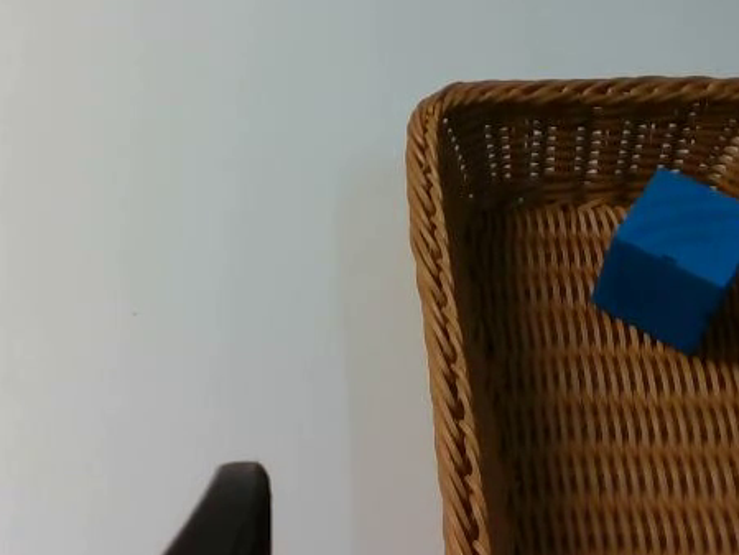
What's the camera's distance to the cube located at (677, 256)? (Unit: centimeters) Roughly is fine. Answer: 43 centimeters
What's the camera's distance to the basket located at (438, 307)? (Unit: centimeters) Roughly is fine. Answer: 41 centimeters
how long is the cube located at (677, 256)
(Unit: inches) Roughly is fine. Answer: 3 inches
